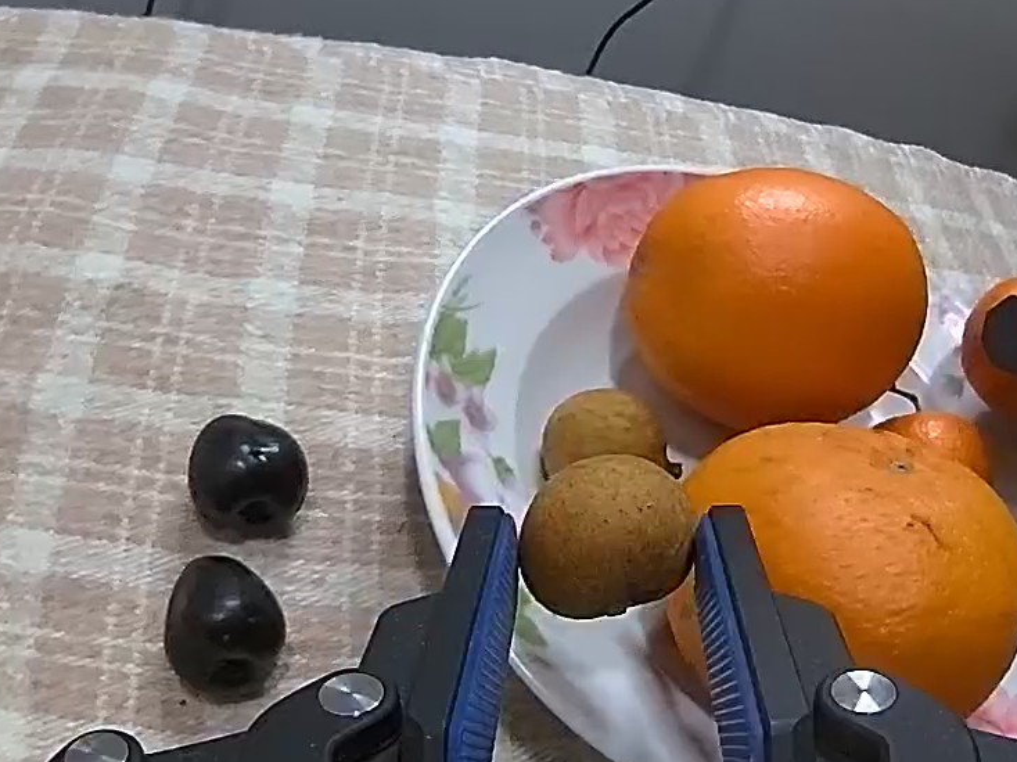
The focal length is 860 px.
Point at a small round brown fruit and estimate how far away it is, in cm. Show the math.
Location: (604, 545)
Edge pixels: (581, 460), (627, 607)
Span in pixels = sqrt((627 - 581)^2 + (607 - 460)^2) = 154 px
Real span ≈ 2.3 cm
Distance from the camera = focal length * real span / span in pixels = 860 * 2.3 / 154 = 12.8 cm
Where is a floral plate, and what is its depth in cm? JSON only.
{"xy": [527, 320], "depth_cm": 19.8}
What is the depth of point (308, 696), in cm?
7.8
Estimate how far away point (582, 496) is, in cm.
12.1
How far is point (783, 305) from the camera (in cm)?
18.3
